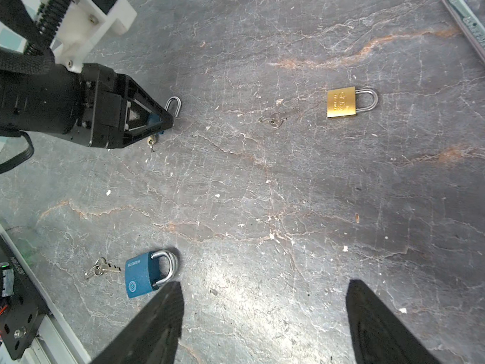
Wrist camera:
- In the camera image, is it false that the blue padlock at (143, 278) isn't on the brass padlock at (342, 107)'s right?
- No
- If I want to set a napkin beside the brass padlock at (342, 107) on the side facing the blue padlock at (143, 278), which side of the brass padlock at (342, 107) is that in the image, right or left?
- Left
